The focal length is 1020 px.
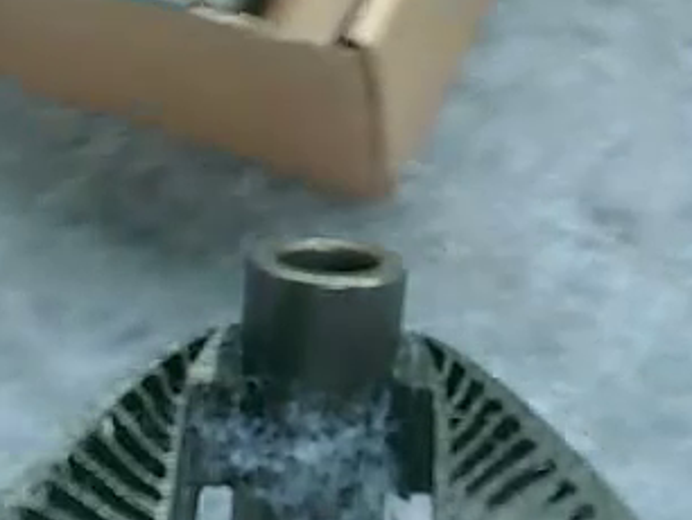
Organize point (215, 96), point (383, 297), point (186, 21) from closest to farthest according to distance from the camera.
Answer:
1. point (383, 297)
2. point (186, 21)
3. point (215, 96)

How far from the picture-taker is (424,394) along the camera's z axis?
11.1cm

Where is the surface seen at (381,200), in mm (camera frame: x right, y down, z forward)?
(7, -13, 215)

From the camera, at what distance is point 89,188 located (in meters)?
0.22

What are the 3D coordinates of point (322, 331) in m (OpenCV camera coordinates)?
(-0.002, 0.007, 0.103)

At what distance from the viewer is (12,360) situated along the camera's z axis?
0.670ft

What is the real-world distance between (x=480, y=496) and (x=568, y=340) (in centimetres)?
10.2

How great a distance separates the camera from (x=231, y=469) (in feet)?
0.35

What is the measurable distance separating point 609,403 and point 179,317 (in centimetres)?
8.4

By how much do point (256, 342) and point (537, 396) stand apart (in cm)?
9.4

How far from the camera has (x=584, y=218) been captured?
208mm

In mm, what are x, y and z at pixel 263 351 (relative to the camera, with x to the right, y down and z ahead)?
(-9, 9, 107)

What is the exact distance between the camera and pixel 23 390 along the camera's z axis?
0.20 m

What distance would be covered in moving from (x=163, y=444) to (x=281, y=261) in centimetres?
2.2

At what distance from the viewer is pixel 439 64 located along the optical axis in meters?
0.21

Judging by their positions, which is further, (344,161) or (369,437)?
(344,161)

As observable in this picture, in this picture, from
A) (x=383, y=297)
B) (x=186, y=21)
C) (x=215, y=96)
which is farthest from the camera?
(x=215, y=96)

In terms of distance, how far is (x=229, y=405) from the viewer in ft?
0.36

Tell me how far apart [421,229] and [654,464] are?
6.4cm

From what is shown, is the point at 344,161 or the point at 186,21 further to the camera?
the point at 344,161

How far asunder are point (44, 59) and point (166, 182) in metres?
0.04

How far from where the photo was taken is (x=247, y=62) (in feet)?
0.62

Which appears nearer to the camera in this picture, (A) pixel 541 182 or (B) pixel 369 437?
(B) pixel 369 437
